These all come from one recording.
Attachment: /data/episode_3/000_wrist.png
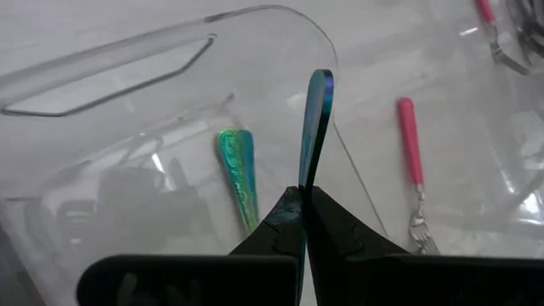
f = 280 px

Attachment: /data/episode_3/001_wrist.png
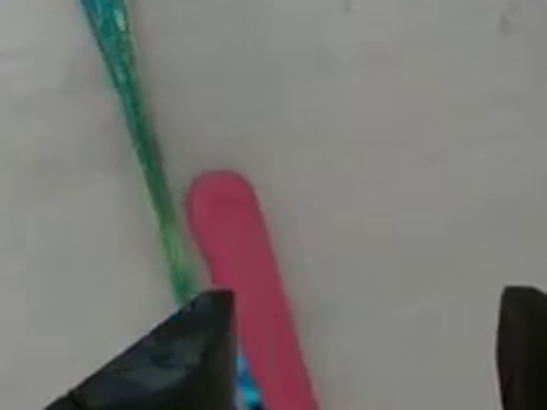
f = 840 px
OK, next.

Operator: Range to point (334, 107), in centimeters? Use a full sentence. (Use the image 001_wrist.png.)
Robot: From the lens, point (334, 107) is about 23.1 cm away.
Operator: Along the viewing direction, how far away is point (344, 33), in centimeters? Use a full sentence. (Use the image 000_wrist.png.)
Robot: Point (344, 33) appears at a camera distance of 27.6 cm.
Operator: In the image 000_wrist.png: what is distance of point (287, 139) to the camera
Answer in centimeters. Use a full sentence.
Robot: Along the camera's viewing axis, point (287, 139) is 23.3 cm out.
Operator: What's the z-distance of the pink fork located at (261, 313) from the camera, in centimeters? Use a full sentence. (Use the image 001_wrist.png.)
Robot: The range from the camera to the pink fork located at (261, 313) is 23.5 cm.
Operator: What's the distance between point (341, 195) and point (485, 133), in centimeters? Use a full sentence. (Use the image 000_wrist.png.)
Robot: The 3D distance between point (341, 195) and point (485, 133) comes to 28.0 cm.
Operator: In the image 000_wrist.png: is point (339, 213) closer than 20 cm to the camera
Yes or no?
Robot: Yes
